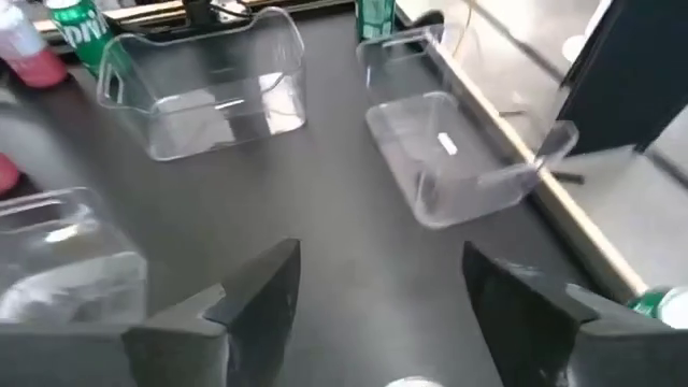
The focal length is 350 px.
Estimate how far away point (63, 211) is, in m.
0.438
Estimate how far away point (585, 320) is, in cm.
6.1
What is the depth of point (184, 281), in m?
0.380
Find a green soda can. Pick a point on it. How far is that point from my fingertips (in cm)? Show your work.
Where the fingertips would meet: at (382, 254), depth ≈ 10.9 cm
Green soda can: at (371, 20), depth ≈ 60.7 cm
Ahead = object depth − fingertip depth = 60.7 − 10.9 = 49.8 cm
Right of the fingertips ≈ 3.0 cm
Down from the fingertips ≈ -32.3 cm
Distance = √(ahead² + right² + down²) = √(49.8² + 3.0² + (-32.3)²) = 59.4 cm
